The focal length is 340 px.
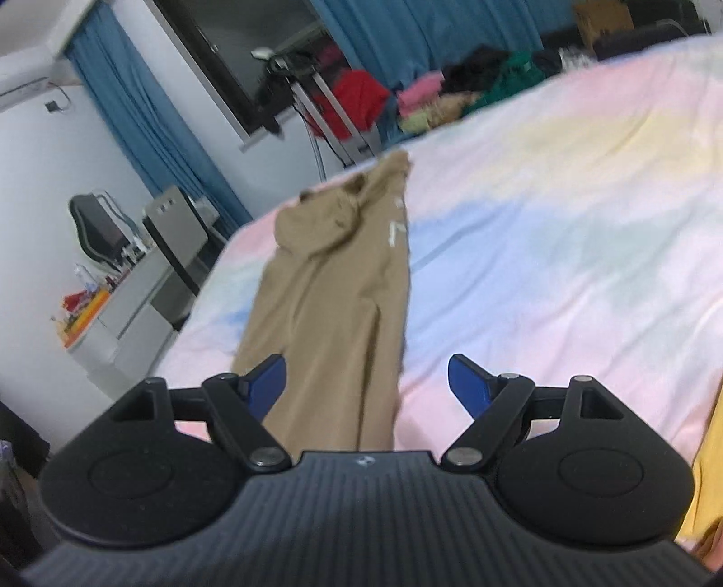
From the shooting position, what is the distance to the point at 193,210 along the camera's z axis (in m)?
1.563

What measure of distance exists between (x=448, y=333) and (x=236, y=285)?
47.3 centimetres

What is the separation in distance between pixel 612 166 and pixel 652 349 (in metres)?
0.269

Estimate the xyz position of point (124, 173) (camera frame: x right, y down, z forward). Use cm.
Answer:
(-158.5, -70.6, 168.5)

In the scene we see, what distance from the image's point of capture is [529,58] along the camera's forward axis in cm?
98.2

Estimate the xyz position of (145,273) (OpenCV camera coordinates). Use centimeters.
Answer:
(-101.3, -3.4, 128.7)

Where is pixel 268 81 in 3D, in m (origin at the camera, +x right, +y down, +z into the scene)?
(-0.579, -1.170, 1.648)

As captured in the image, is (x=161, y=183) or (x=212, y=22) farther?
(x=161, y=183)

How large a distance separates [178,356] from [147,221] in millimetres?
1020

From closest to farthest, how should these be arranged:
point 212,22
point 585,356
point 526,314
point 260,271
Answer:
point 585,356 → point 526,314 → point 260,271 → point 212,22

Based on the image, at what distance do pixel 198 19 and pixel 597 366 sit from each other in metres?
2.365

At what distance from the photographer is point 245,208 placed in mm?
2061

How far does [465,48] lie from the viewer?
4.336 ft

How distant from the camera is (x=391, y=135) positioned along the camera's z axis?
1465 mm

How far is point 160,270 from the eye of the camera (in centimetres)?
137.0

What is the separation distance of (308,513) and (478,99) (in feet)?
4.580

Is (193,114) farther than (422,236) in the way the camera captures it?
Yes

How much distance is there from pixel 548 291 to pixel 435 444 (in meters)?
0.162

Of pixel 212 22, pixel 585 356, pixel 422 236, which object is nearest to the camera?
pixel 585 356

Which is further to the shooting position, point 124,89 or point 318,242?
point 124,89

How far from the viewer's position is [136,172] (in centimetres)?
178.4

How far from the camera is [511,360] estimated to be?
0.242 m

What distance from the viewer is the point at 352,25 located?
1272mm
